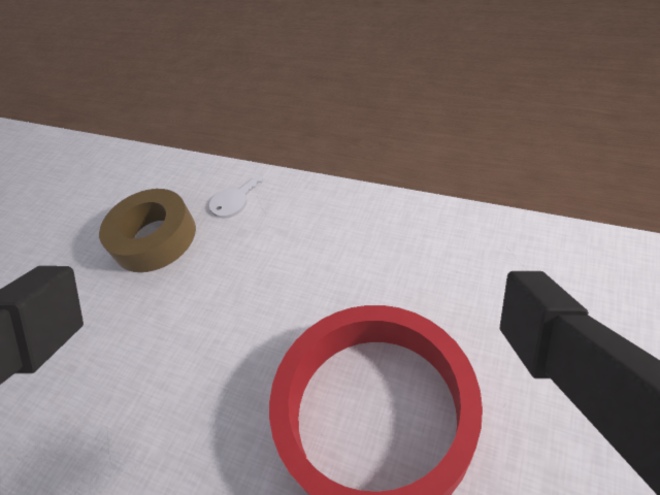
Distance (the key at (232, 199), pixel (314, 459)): 184 millimeters
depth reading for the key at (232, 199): 326 millimeters
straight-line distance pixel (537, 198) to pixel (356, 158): 509 millimeters
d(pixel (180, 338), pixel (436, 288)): 149 millimeters
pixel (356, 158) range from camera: 1364 millimeters
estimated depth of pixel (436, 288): 262 millimeters
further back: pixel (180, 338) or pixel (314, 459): pixel (180, 338)
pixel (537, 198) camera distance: 1172 millimeters
